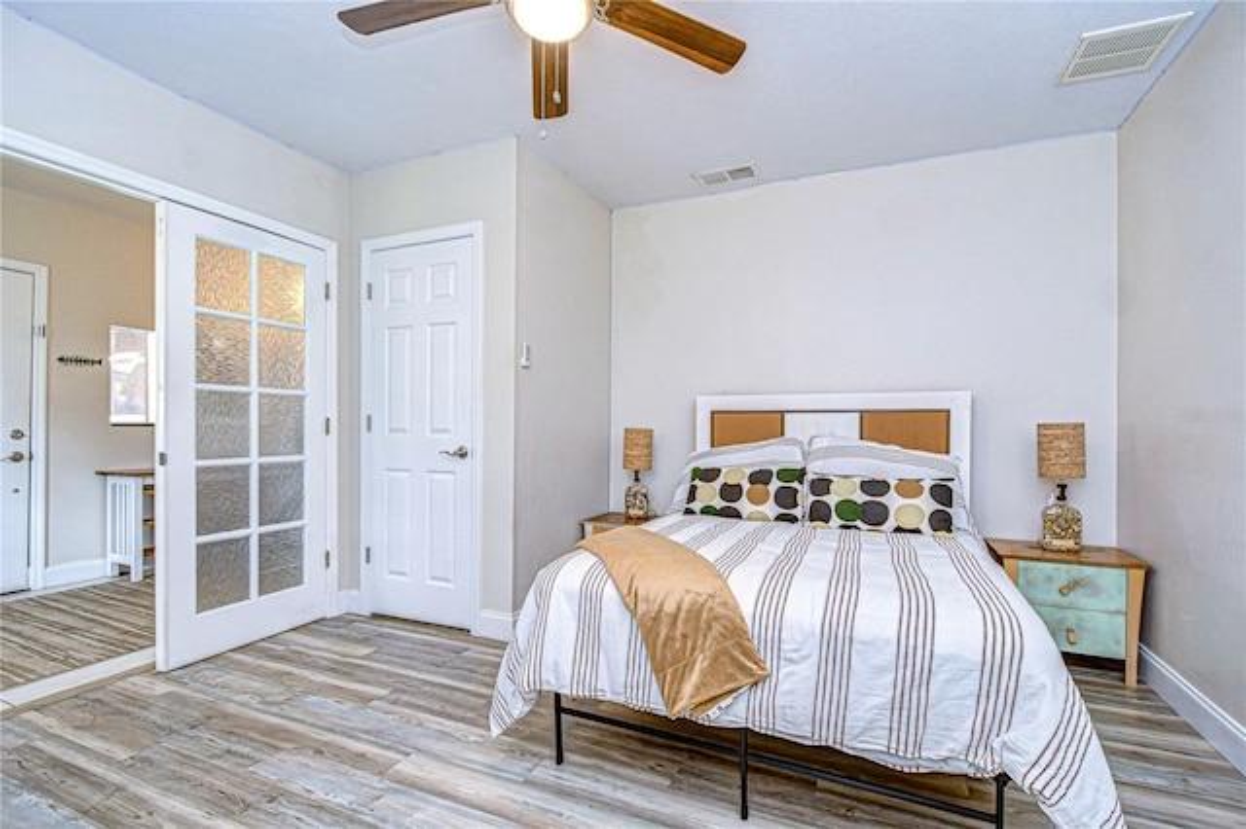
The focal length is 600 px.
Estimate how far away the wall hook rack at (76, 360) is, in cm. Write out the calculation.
Edges: (56, 359), (103, 361)
Real span ≈ 34.9 cm
Span in the image = sqrt((103 - 56)^2 + (361 - 359)^2) = 47 px
Distance = focal length * real span / span in the image = 600 * 34.9 / 47 = 445.5 cm
